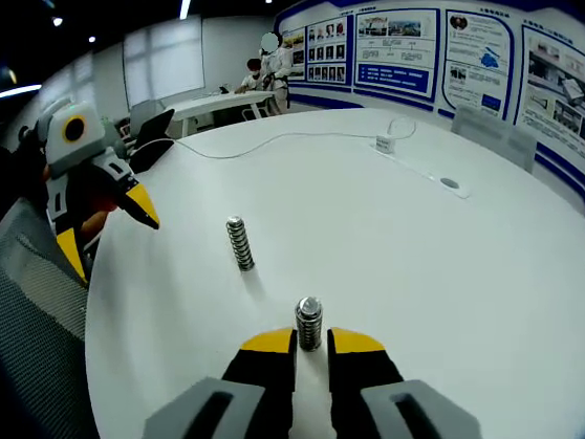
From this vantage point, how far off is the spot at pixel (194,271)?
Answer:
210 millimeters
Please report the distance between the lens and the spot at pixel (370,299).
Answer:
175 millimeters
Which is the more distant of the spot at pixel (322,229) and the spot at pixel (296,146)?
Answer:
The spot at pixel (296,146)
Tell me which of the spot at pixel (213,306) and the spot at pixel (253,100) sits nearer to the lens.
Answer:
The spot at pixel (213,306)
